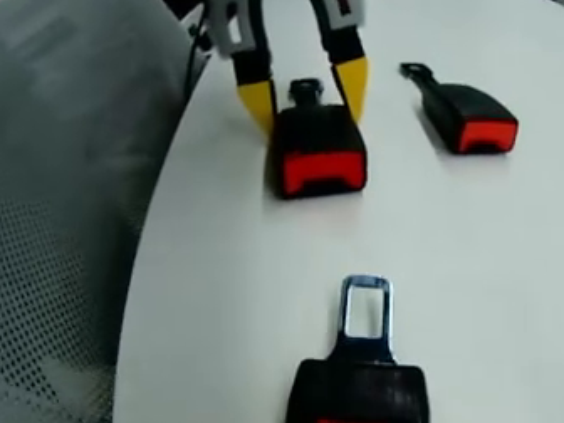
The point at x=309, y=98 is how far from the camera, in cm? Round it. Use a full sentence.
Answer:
The z-distance from the camera to the point at x=309, y=98 is 28 centimeters.
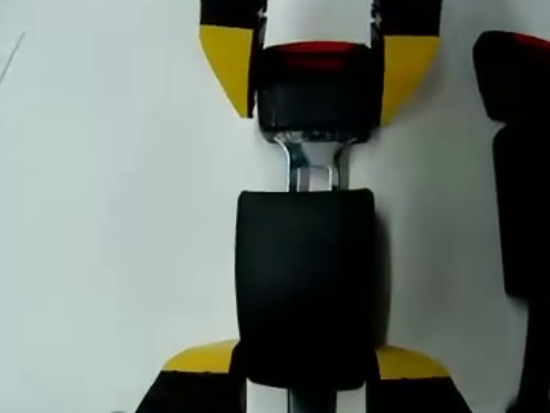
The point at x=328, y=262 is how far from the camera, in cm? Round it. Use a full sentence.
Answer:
The z-distance from the camera to the point at x=328, y=262 is 11 centimeters.
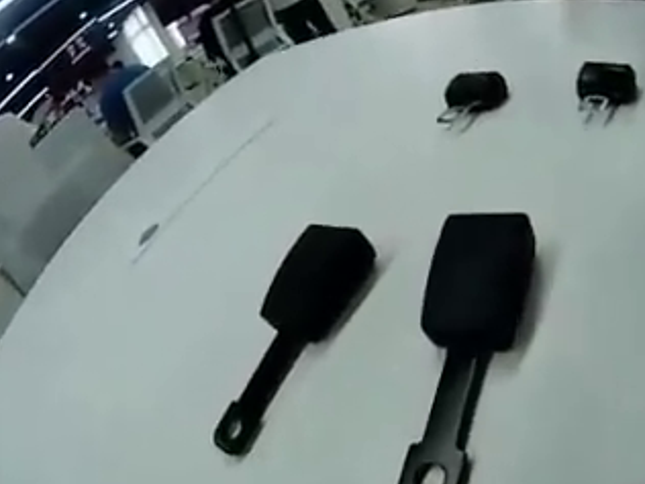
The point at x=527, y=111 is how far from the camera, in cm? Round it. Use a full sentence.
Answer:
The z-distance from the camera to the point at x=527, y=111 is 34 centimeters.
